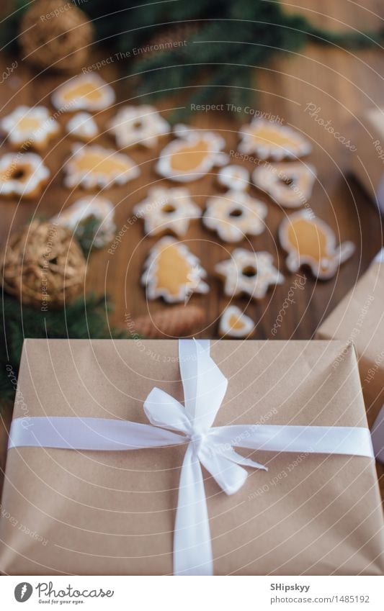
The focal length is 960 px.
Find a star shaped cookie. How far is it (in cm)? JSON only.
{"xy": [248, 273], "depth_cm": 102.4}
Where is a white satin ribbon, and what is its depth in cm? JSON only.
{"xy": [196, 440], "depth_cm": 79.7}
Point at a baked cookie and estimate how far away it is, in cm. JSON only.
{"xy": [98, 168], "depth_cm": 109.5}
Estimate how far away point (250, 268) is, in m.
1.025
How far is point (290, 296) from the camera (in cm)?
101.8
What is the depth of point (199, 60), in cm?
115.5
